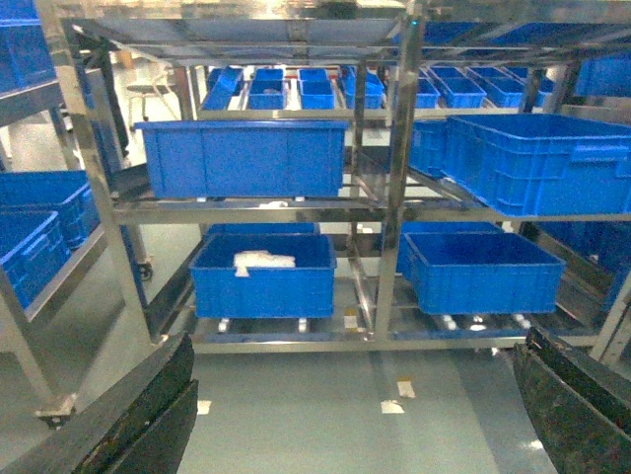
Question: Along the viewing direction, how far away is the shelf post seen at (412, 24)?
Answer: 74.5 centimetres

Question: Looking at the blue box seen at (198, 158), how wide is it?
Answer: 16.8 centimetres

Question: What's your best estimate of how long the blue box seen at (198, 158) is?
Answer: 45.0 centimetres

